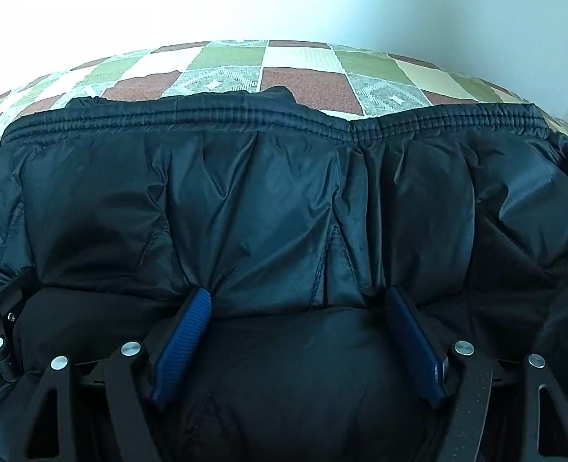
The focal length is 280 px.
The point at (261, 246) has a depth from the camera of 4.1 inches.
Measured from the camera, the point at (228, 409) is 2.7 inches away.
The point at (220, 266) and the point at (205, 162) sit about 1.6 inches from each other.
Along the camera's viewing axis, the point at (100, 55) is 15.8 inches out.
